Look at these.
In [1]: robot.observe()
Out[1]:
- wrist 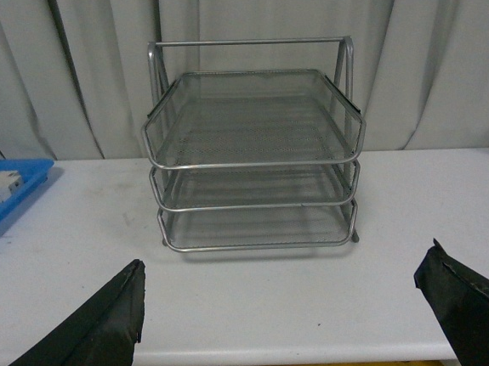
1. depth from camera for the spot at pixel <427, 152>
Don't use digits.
twenty-eight inches
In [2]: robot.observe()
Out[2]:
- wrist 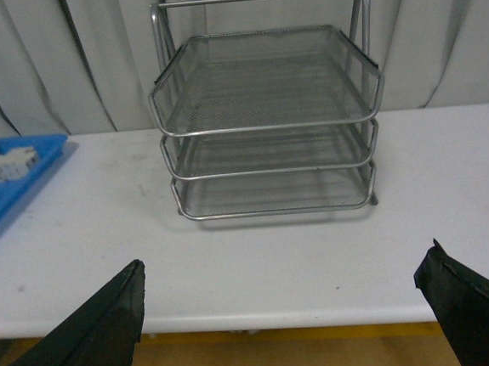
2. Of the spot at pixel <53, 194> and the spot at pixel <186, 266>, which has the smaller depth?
the spot at pixel <186, 266>
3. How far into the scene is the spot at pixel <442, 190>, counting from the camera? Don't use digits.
nineteen inches
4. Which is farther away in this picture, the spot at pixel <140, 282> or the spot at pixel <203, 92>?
the spot at pixel <203, 92>
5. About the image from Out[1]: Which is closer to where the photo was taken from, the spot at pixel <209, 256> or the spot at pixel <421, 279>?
the spot at pixel <421, 279>
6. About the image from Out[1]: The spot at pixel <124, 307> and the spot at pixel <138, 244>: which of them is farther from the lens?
the spot at pixel <138, 244>
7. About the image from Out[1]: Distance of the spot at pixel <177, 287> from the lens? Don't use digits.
seventeen inches
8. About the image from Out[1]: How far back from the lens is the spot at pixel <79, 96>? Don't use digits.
twenty-six inches
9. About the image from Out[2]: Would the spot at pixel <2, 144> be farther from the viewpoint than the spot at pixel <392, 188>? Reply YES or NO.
YES
